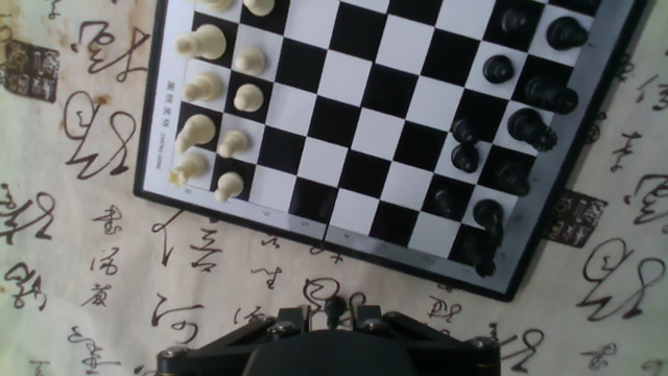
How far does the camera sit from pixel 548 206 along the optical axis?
0.244m

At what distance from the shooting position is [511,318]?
0.924 ft

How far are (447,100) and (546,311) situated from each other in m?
0.142

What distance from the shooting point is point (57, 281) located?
30.3 centimetres

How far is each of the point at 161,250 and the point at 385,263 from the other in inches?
5.41

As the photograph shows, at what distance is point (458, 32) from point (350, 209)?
0.104 meters

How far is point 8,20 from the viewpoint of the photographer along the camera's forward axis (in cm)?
25.4

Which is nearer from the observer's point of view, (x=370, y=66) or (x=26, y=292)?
(x=370, y=66)

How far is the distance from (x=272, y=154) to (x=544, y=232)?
14.9 centimetres

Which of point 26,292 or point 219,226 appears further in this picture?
point 26,292

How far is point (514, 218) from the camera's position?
0.812 ft

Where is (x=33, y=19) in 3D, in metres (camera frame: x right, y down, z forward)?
(-0.162, -0.088, 0.253)

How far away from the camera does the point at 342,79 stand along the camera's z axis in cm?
23.3

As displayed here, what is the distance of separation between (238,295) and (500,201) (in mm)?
167

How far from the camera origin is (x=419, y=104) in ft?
0.766

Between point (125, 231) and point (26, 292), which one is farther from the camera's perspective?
point (26, 292)

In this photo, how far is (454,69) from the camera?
0.226 metres

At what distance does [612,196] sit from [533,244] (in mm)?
49

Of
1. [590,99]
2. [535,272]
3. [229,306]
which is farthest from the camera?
[229,306]

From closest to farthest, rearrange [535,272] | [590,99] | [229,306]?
[590,99] < [535,272] < [229,306]

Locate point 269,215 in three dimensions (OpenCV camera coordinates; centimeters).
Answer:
(-3.7, 1.8, 26.1)

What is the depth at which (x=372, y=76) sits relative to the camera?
0.231 metres

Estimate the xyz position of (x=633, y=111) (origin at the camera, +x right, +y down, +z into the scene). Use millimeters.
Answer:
(148, -36, 237)
